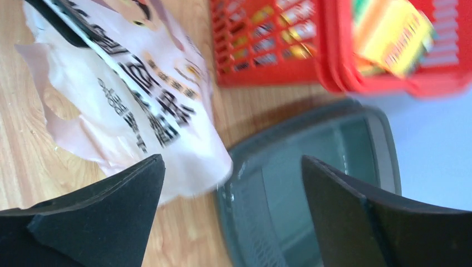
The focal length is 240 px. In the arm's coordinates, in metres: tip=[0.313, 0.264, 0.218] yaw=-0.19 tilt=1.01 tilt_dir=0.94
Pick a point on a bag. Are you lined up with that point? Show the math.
Bag: at (134, 82)
Going straight down, the gripper lands at: (203, 156)
Offset right in the image ≈ -0.046 m
Offset up in the image ≈ 0.049 m
Image right, in the arm's axes = (cos(yaw), sin(yaw)) = (cos(-0.19), sin(-0.19)) = (0.982, -0.189)
Image up, in the arm's axes = (-sin(yaw), cos(yaw)) = (0.189, 0.982)
Move = offset right × image right + offset up × image up = -0.046 × (0.982, -0.189) + 0.049 × (0.189, 0.982) = (-0.036, 0.057) m
Goal = tip + move = (0.313, 0.264) + (-0.036, 0.057) = (0.277, 0.321) m
Distance to move = √((-0.036)² + 0.057²) = 0.067 m
Lined up (within 0.02 m)? 0.067 ≥ 0.02, so no
